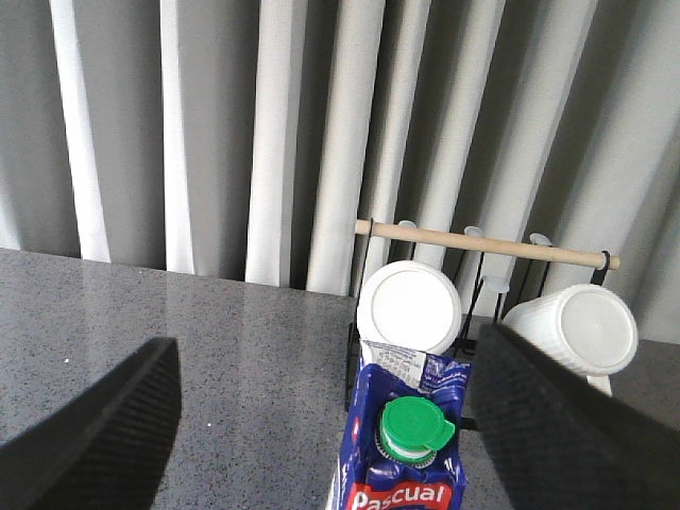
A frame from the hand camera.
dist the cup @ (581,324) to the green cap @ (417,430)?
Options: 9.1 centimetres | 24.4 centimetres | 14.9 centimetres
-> 24.4 centimetres
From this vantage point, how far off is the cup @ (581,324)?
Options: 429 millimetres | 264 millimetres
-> 429 millimetres
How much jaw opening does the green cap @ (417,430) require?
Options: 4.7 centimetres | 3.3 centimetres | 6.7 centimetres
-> 3.3 centimetres
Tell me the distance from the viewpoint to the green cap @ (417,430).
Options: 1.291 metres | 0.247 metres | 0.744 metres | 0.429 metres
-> 0.247 metres
